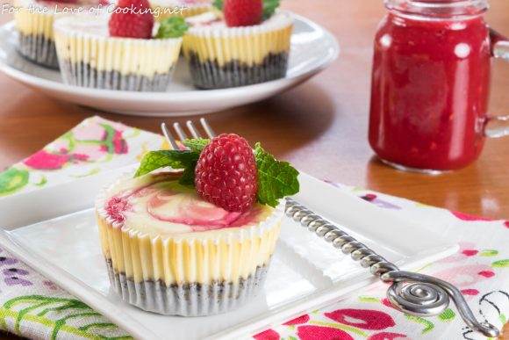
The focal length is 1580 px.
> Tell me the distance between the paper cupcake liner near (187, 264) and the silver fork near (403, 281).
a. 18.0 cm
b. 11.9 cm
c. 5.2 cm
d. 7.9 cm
d.
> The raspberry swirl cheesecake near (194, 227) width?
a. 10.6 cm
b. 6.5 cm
b.
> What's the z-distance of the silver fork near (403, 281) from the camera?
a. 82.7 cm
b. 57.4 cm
b.
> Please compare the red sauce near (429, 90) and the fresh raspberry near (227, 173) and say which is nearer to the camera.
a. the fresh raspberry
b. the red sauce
a.
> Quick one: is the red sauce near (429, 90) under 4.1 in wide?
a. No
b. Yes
b.
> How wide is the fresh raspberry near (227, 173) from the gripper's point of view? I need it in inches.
0.9 in
